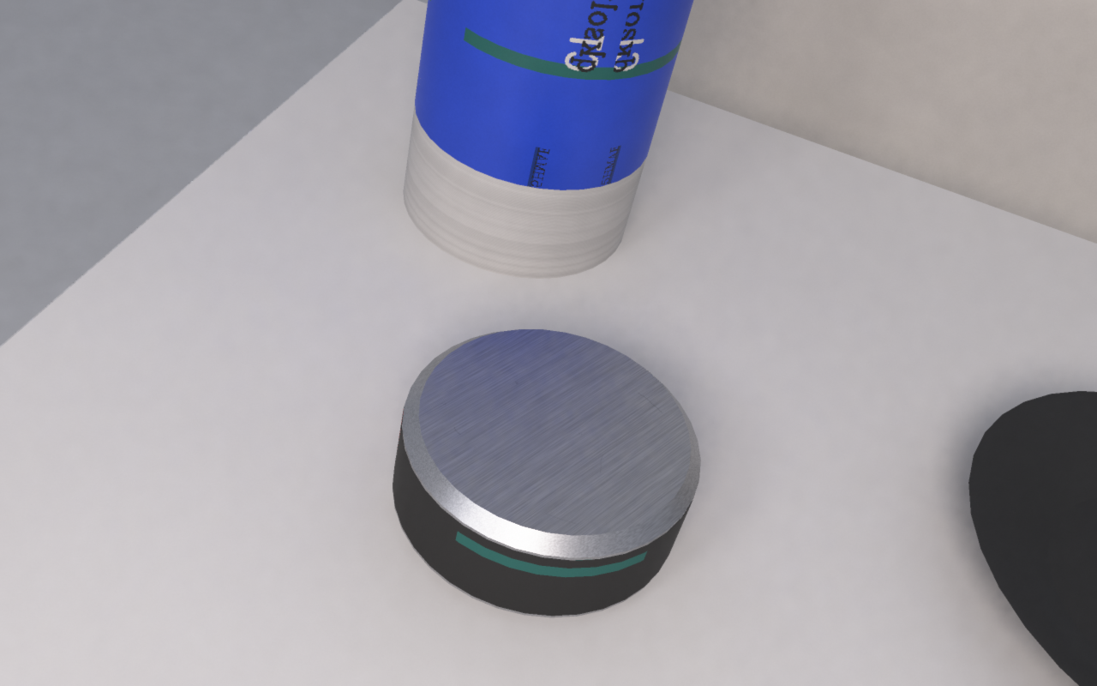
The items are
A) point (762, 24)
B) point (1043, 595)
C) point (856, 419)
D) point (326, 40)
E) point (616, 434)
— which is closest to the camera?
point (616, 434)

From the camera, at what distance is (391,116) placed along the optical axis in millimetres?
479

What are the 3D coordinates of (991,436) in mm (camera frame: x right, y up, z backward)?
(144, -30, -372)

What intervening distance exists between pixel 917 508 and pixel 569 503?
0.136 metres

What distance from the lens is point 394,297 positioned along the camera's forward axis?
1.304ft

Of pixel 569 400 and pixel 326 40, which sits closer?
pixel 569 400

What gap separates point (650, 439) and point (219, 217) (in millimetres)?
186

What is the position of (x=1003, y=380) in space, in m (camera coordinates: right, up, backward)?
(0.170, -0.014, -0.429)

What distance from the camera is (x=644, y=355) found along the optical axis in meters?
0.400

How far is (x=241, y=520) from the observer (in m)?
0.318

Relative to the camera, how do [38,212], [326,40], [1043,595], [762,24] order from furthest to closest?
1. [326,40]
2. [38,212]
3. [762,24]
4. [1043,595]

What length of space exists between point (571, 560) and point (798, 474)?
0.364 ft

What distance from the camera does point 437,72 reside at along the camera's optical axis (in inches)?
15.15

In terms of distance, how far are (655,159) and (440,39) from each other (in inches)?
5.67

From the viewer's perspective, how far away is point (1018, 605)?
322 millimetres

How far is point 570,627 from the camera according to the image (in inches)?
12.32

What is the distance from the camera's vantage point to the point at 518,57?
360 millimetres

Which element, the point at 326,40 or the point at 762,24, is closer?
the point at 762,24

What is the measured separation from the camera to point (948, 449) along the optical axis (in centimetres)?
39.5

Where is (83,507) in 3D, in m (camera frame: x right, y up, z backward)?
(-0.126, -0.045, -0.311)

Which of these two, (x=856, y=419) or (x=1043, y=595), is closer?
(x=1043, y=595)

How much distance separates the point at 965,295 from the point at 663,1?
192 mm

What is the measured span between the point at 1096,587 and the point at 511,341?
197mm
